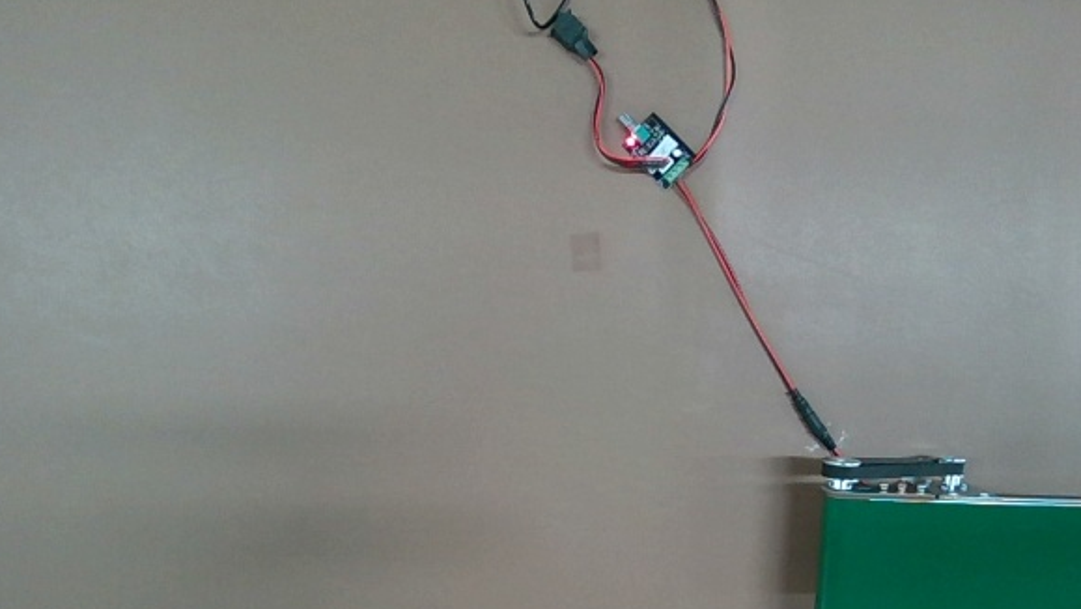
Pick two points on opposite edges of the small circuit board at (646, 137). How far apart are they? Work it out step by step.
Physical size ≈ 6.3 cm
Endpoints: (625, 117), (682, 173)
Size in the image = √((682 − 625)² + (173 − 117)²) = 80 px
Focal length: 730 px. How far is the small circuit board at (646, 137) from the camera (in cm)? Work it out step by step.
Depth = focal length × physical size / size in the image = 730 × 6.3 / 80 = 57.5 cm
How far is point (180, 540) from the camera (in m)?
0.590
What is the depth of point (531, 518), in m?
0.599
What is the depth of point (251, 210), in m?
0.562
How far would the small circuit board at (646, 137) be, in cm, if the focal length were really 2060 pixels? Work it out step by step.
Depth = focal length × physical size / size in the image = 2060 × 6.3 / 80 = 162.2 cm
